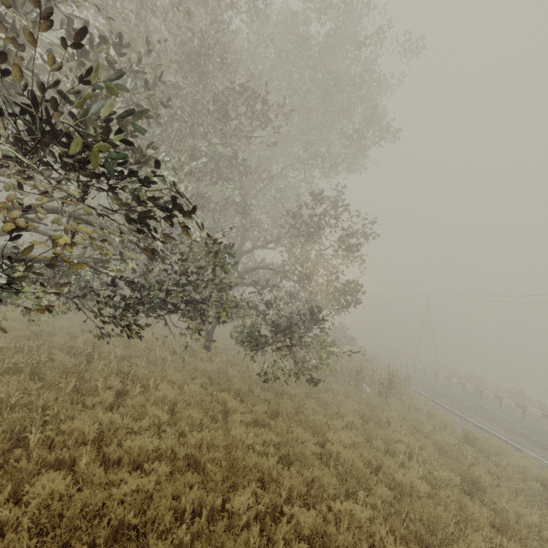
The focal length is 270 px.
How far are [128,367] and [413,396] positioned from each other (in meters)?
15.8

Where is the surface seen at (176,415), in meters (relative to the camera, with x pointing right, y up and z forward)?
(-2.51, -3.66, 7.07)

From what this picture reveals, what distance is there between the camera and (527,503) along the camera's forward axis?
6.96 meters

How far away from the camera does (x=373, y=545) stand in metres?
4.52

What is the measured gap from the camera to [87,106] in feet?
13.6

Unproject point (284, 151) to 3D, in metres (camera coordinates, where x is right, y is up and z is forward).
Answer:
(0.63, 7.15, 16.06)

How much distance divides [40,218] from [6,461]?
15.0 ft

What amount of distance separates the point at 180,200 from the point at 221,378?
264 inches

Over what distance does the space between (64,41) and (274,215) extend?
15516 mm

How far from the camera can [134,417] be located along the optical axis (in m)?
6.28

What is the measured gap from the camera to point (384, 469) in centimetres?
644

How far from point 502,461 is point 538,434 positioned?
324 inches

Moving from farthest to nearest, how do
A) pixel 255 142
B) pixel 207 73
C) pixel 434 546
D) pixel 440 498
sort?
1. pixel 255 142
2. pixel 207 73
3. pixel 440 498
4. pixel 434 546

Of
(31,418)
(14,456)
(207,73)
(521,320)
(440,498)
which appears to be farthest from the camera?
(521,320)

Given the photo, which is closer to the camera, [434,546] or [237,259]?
[434,546]

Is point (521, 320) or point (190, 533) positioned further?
point (521, 320)

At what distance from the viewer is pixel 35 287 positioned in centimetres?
562

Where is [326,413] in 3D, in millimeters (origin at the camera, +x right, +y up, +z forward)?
(1913, -5054, 9953)

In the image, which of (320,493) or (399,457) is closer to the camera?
(320,493)

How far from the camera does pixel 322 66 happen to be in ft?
42.4

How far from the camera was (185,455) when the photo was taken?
5.65m

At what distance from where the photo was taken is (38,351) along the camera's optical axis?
7531 millimetres

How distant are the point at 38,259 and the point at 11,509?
4.91m
